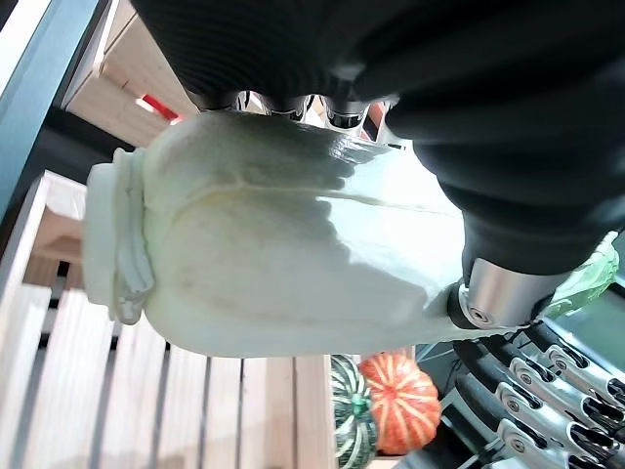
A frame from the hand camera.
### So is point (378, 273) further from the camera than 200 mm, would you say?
nope

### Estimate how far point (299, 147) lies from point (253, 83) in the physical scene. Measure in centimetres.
2.3 cm

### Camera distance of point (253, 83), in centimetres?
8.3 cm

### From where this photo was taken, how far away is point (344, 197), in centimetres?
9.9 cm

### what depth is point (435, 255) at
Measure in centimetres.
10.8 cm

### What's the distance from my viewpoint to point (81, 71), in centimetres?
28.2 cm

